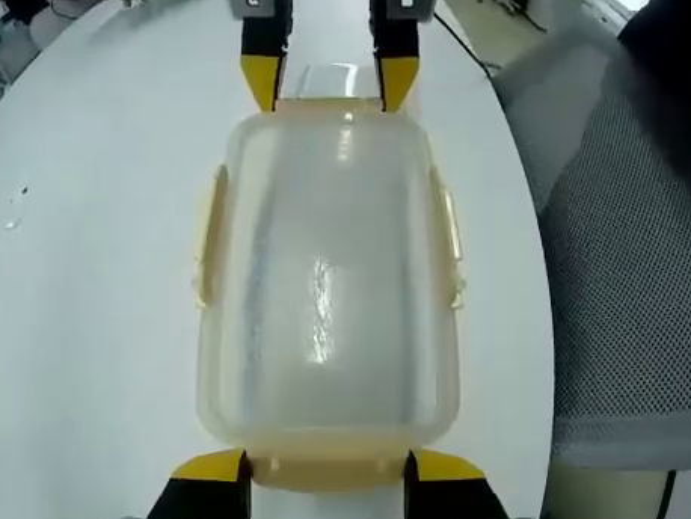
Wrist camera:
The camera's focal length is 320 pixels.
Order the spot at 580,438 and the spot at 317,480 by distance to the camera: which is closest?
the spot at 317,480
Estimate, in the real 3D scene, the distance from the spot at 334,382 to the spot at 501,68. Use centimeters.
around 42.4 cm
Measure the spot at 566,80 to the spot at 575,139, straight line. Use centimeters.
around 8.1 cm
Need to know the nearer one: the spot at 334,382 or the spot at 566,80.
the spot at 334,382
I'm trying to figure out if the spot at 507,255 or the spot at 501,68 is closer to the camera. Which?
the spot at 507,255
